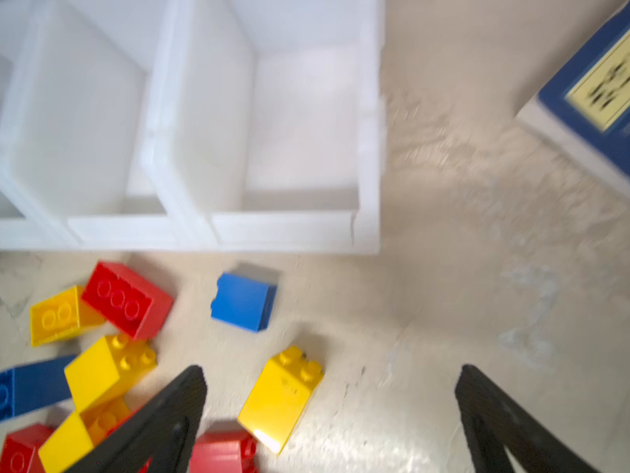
If the blue lego at [22, 390] gets towed away from the middle of the image, which side goes last, left or right?
Answer:
right
As the camera sees it, are both 'the gripper isn't left of the blue lego at [22, 390]' and 'the blue lego at [22, 390] isn't right of the gripper' true?
Answer:
yes
If the gripper is at the image centre, which way, right or left, must it move in the image to get away from the small yellow lego at [111, 367]?
Answer:
right
